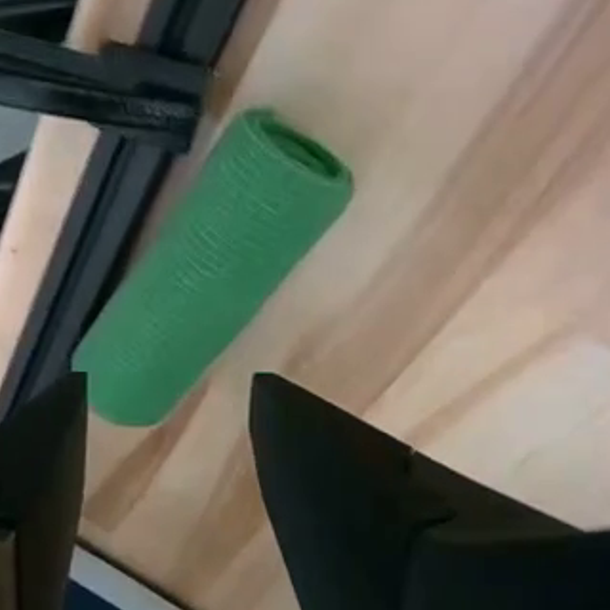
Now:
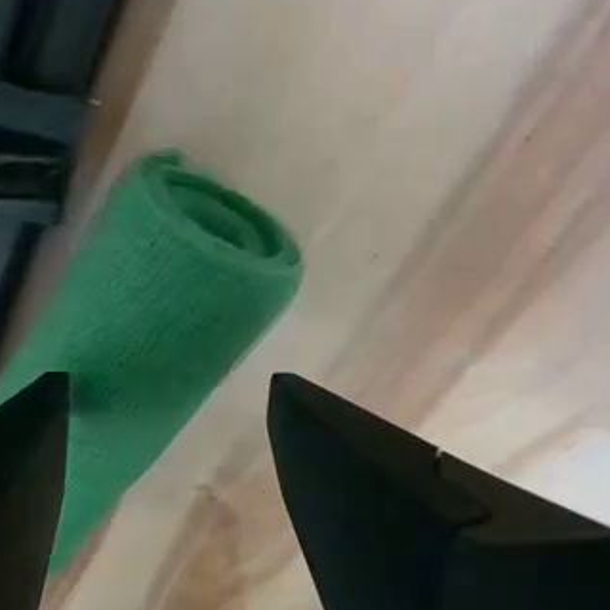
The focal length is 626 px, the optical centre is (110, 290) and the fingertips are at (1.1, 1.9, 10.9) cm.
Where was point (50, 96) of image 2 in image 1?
[190, 66]
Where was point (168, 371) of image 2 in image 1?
[249, 261]
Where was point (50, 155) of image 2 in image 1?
[188, 102]
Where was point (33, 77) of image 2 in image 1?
[180, 53]
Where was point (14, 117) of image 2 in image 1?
[166, 78]
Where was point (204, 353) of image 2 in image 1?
[277, 248]
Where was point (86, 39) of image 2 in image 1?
[215, 30]
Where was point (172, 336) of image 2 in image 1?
[256, 234]
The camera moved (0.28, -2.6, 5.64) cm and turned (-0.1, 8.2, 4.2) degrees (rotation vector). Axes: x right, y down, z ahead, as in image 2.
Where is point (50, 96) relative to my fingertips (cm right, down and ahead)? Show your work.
In image 1: (190, 66)
Lens distortion: small
With the camera's turn undone = (190, 66) rotated by (0.1, -8.2, -4.2) degrees = (84, 64)
Shift in x = 84 − 50 = 34 px
Pixels from centre = 84 − 110 = -26 px
Depth = (focal length × move right − pixels from centre × move ahead) ÷ shift = (626 × 0.28 − (-26) × 5.64) ÷ 34 = (175.28 − (-146.64)) ÷ 34 = 321.92 ÷ 34 = 9.5 cm
Right of the camera = (x − centre x) × depth ÷ focal length = (50 − 110) × 9.5 ÷ 626 = -0.9 cm
Down from the camera = (y − centre y) × depth ÷ focal length = (96 − 290) × 9.5 ÷ 626 = -2.9 cm
From the fingertips = (right, down, depth) − fingertips = (-0.9, -2.9, 9.5) − (1.1, 1.9, 10.9) = (-2.0, -4.8, -1.4) cm
Is that point where the fingertips would close? no
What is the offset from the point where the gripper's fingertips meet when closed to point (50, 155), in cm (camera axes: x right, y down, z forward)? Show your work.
In image 1: (188, 102)
Lens distortion: small
With the camera's turn undone = (188, 102) rotated by (0.1, -8.2, -4.2) degrees = (84, 100)
Shift in y = 100 − 155 = -55 px
Pixels from centre = 100 − 290 = -190 px
Depth = (focal length × move down − pixels from centre × move ahead) ÷ shift = (626 × (-2.6) − (-190) × 5.64) ÷ (-55) = (-1627.6 − (-1071.6)) ÷ (-55) = -556 ÷ (-55) = 10.1 cm
Right of the camera = (x − centre x) × depth ÷ focal length = (50 − 110) × 10.1 ÷ 626 = -1.0 cm
Down from the camera = (y − centre y) × depth ÷ focal length = (155 − 290) × 10.1 ÷ 626 = -2.2 cm
From the fingertips = (right, down, depth) − fingertips = (-1.0, -2.2, 10.1) − (1.1, 1.9, 10.9) = (-2.1, -4.1, -0.8) cm
Is that point where the fingertips would close? no
